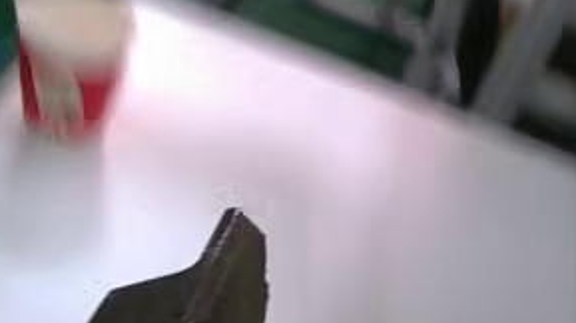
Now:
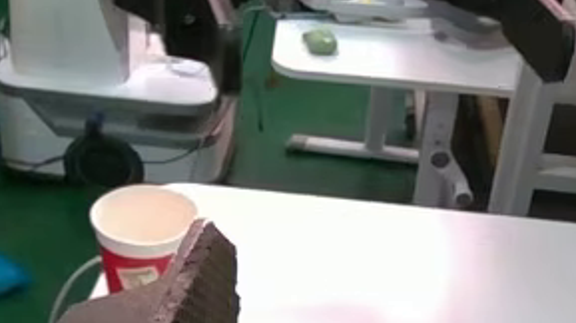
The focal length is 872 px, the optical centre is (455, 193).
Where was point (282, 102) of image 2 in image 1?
out of view
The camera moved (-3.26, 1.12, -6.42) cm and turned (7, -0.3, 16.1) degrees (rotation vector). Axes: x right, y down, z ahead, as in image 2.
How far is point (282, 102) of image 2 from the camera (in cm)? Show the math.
Same point in image 1: out of view, so can't triangulate
Depth by eye ≈ 261.8 cm
